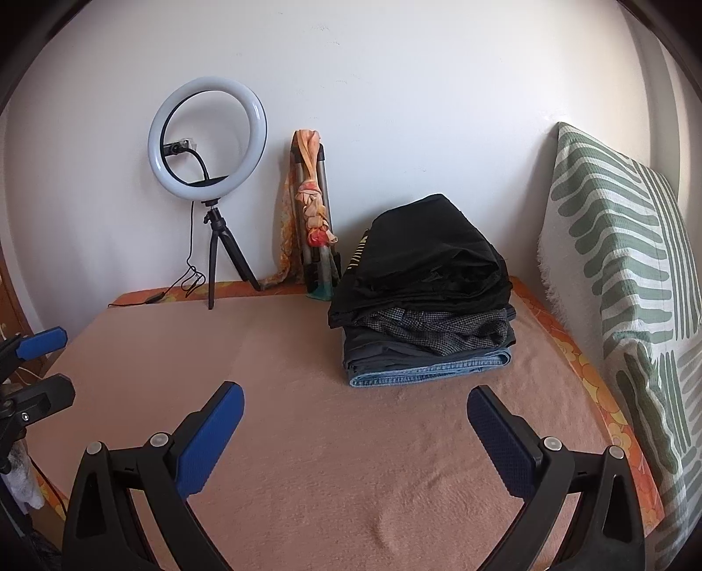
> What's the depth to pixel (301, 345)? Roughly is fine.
414 mm
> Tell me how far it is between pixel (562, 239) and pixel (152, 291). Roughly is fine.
1044 mm
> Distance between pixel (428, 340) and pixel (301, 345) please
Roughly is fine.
201 mm
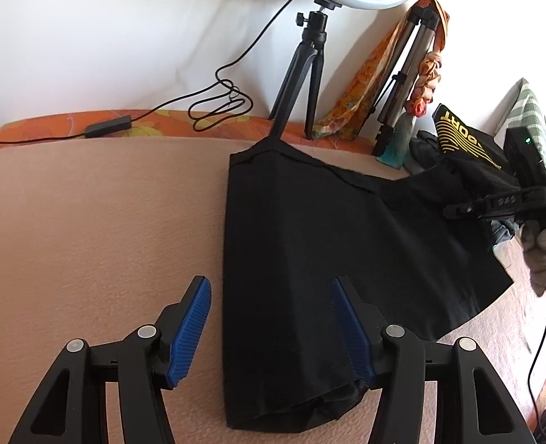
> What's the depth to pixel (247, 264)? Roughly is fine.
198 mm
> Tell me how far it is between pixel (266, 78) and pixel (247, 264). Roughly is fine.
301 mm
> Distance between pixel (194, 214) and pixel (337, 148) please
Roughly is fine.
275 mm
